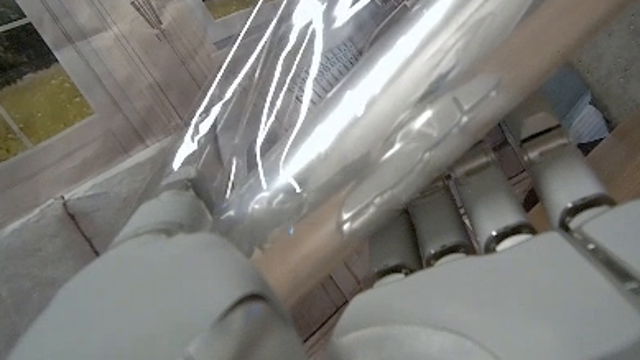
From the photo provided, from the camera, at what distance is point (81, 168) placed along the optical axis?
51.3cm

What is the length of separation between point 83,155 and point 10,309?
16.8cm

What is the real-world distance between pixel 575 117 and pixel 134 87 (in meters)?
0.73

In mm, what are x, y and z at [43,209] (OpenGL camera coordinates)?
(-318, -30, -500)

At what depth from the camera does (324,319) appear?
18.50 inches

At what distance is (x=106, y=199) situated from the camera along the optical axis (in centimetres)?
51.0

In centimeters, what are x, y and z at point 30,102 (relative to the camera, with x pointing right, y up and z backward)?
(-33.9, 8.7, -50.7)

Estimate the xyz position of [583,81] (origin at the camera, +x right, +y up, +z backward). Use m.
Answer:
(0.529, 0.183, -0.648)

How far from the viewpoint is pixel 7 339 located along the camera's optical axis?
1.481ft

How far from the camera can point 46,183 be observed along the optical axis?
50.5cm

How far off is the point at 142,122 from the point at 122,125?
0.072ft

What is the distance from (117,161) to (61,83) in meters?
0.11

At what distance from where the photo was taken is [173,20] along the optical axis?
557 mm

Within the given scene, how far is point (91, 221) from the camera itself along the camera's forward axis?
19.75 inches

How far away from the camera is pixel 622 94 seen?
60.8cm

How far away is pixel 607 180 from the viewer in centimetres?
41.5
